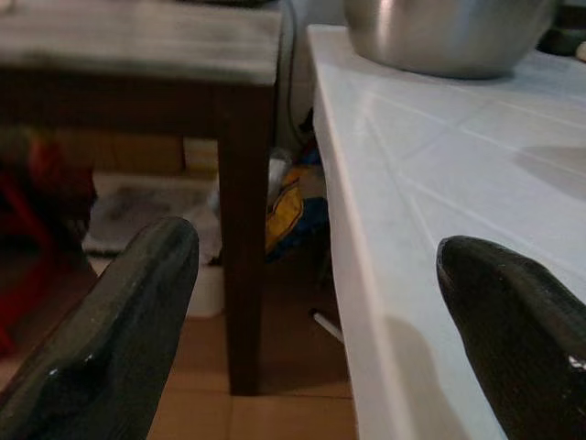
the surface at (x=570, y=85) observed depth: 17in.
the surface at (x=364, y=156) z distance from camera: 10in.
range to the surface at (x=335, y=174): 9in.
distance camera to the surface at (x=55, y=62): 14in.
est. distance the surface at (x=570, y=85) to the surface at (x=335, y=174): 15in.
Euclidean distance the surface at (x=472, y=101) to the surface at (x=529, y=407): 14in.
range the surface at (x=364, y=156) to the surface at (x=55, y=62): 13in.
